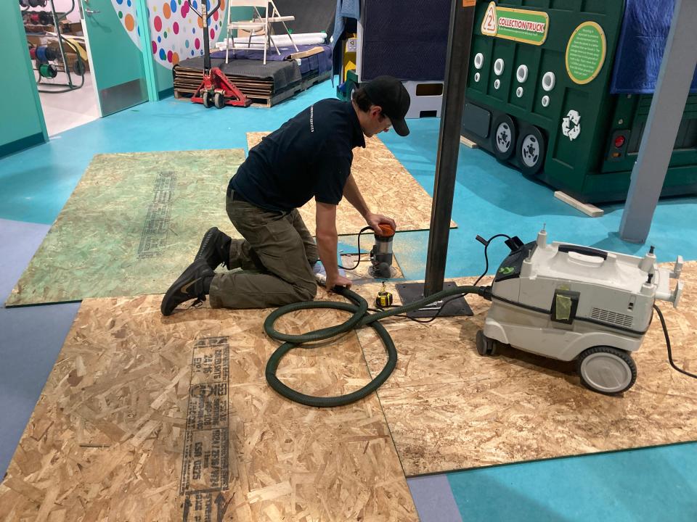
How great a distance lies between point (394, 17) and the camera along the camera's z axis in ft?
21.3

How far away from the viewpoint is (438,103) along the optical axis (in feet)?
23.3

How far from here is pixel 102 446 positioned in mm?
2080

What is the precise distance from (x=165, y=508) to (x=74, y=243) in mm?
2485

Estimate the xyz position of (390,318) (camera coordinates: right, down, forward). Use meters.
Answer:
(0.23, 0.31, 2.94)

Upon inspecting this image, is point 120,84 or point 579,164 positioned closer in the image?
point 579,164

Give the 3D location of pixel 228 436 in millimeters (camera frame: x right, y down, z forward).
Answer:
(-473, 691, 2133)

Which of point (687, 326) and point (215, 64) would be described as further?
point (215, 64)

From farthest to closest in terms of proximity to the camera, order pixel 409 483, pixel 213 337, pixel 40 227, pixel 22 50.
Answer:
pixel 22 50
pixel 40 227
pixel 213 337
pixel 409 483

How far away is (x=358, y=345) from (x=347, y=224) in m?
1.56

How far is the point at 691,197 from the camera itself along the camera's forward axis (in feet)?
15.8

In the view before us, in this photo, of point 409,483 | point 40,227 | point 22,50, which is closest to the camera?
point 409,483

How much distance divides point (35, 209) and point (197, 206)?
1317mm

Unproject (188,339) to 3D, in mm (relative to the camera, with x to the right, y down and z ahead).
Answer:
(-797, 392, 2697)

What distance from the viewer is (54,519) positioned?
5.89 feet

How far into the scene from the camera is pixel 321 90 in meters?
9.40

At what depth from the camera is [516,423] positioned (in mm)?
2236

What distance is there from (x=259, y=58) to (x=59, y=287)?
6.56 meters

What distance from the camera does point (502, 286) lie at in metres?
2.42

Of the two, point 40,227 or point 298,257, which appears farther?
point 40,227

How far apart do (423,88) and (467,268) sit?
4091mm

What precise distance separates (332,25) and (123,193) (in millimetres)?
8335

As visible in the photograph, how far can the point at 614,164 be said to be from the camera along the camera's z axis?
4.36m
